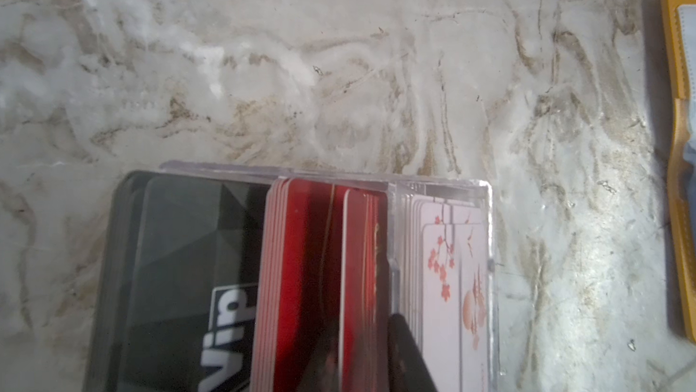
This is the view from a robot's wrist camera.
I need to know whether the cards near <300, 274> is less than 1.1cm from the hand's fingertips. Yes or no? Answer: No.
